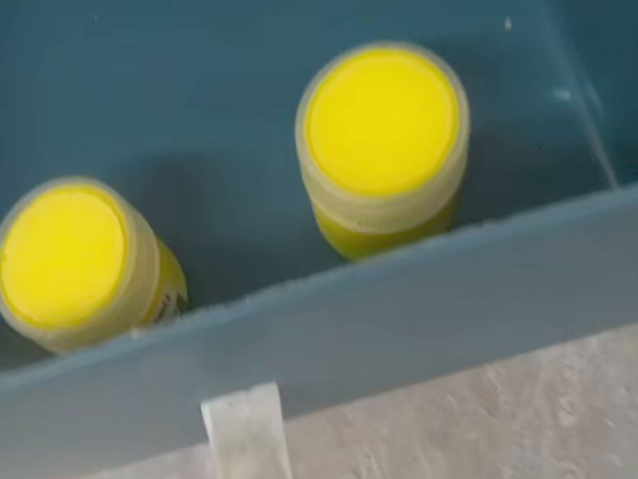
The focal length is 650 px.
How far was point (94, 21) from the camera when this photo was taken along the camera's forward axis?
0.186 metres

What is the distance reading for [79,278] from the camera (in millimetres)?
128

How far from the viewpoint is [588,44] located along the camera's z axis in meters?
0.163

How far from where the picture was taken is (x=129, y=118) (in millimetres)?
177

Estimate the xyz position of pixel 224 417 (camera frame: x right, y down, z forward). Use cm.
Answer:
(-1.8, 3.0, 11.5)

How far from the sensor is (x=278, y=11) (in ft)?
0.591

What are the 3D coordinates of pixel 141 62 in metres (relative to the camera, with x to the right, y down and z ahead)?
(-0.050, -0.044, 0.181)

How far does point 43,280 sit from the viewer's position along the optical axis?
129 millimetres

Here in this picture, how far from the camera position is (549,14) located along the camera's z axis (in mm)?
174

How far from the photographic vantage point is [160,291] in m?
0.141

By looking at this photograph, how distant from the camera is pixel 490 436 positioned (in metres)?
0.211

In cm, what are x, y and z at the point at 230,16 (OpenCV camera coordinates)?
(-2.5, -5.5, 18.1)
